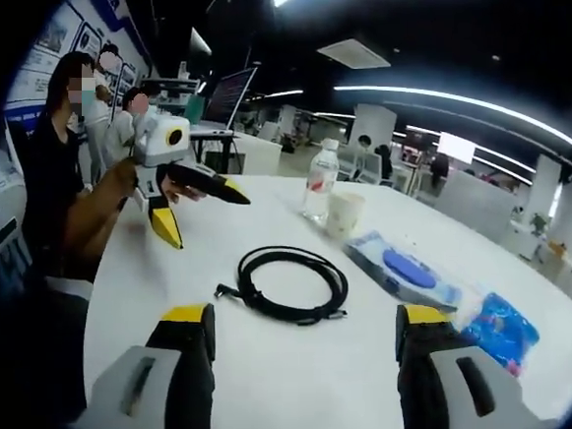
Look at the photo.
Looking at this photo, what's the depth of pixel <176, 275>?
22.4 centimetres.
What's the distance to pixel <297, 87> from the camera position?
486.8 centimetres.
Depth of pixel <283, 94> from the viewer?
518.3 centimetres.
the depth at pixel <127, 240>?
25.3 centimetres.
Which of pixel <188, 225> and pixel <427, 126> is the camera farther from?
Pixel <427, 126>.
